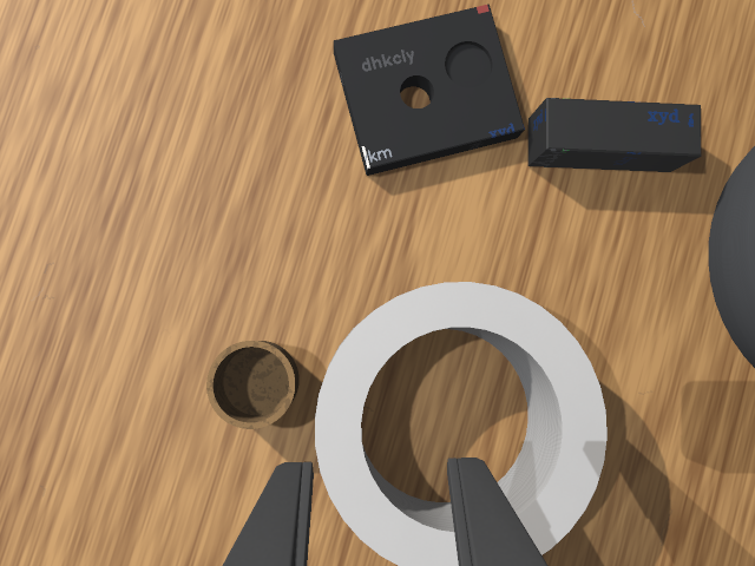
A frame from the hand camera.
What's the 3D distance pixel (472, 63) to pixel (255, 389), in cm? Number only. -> 17.3
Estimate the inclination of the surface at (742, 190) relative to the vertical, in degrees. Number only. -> 8
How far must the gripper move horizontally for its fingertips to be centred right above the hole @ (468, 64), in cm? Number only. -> 15.3
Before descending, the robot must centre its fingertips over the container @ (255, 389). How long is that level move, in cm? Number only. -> 4.3
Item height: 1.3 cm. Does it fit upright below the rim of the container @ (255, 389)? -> Yep.
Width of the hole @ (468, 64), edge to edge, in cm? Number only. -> 2.1
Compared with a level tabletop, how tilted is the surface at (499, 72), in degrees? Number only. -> 0
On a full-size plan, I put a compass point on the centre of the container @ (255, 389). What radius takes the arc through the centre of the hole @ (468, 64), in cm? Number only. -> 16.6
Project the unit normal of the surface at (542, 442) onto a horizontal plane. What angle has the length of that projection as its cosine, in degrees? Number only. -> 0
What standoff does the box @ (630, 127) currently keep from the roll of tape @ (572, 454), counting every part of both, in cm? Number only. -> 6.4
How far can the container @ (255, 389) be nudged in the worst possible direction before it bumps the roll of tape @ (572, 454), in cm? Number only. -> 1.0
